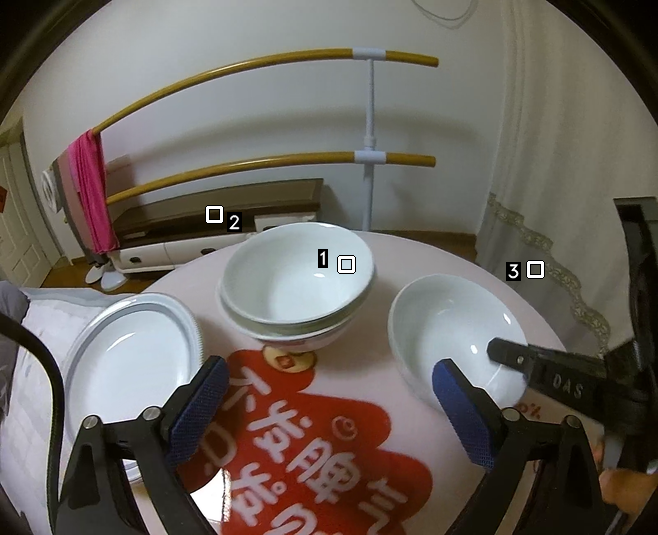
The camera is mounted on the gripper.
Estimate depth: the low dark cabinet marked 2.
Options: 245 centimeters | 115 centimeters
115 centimeters
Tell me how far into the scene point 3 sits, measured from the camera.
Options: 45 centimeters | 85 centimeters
85 centimeters
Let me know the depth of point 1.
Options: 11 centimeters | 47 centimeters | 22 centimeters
22 centimeters
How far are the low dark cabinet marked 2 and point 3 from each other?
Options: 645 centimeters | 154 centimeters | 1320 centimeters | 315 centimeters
154 centimeters
